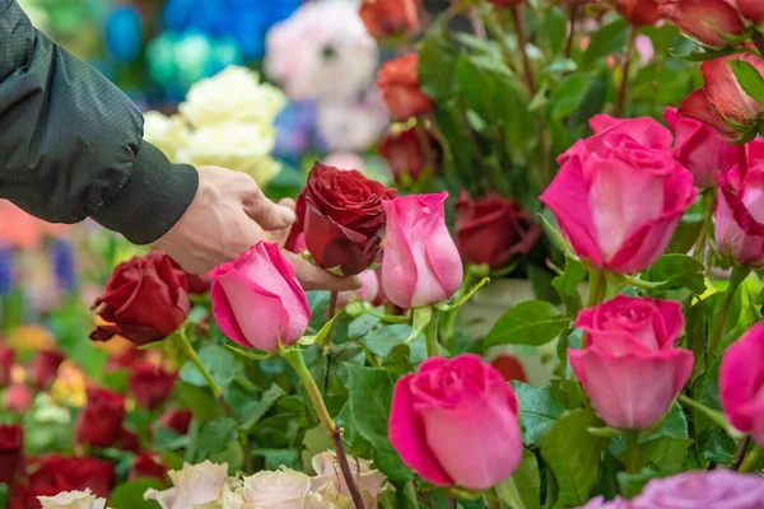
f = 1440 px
Question: Is the green leaf at (376,416) or the spot at pixel (493,265) the nearer one? Answer in a sentence.
Answer: I'd say the green leaf at (376,416).

Question: Is the deep red rose at (341,218) or the rose bud at (620,194) the nearer one? Answer in a sentence.
Answer: I'd say the rose bud.

Question: Is the spot at pixel (28,117) or the spot at pixel (586,185) the nearer one? Answer in a sentence.
Answer: I'd say the spot at pixel (586,185).

Question: Is the spot at pixel (404,393) or the pale pink rose at (419,252) the nearer one? Answer in a sentence.
Answer: I'd say the spot at pixel (404,393).

